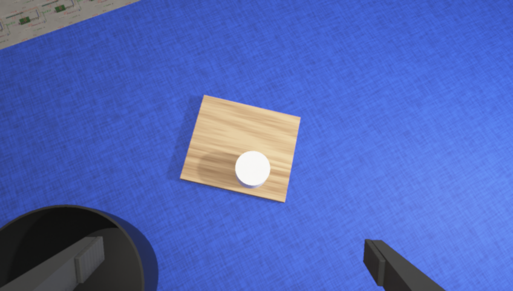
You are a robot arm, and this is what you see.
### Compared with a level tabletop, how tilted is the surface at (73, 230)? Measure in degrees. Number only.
78

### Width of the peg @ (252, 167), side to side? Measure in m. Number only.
0.045

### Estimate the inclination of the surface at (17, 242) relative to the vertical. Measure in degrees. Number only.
4

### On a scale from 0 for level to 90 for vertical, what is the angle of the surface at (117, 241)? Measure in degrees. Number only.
0

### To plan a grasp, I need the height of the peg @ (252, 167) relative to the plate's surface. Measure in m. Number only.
0.031

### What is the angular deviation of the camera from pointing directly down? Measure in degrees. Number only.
17

